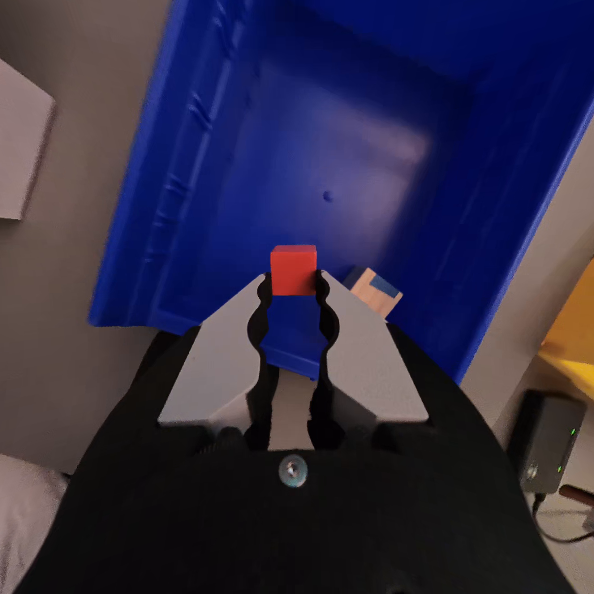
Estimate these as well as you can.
1. How much further from the lens than the white box at pixel (22, 144) is the black power brick at pixel (546, 443)?
0.105 m.
2. What's the depth of pixel (331, 152) in this frame?
0.220 m.
3. In this picture, how far from the camera is pixel (530, 237)?
0.140 m.
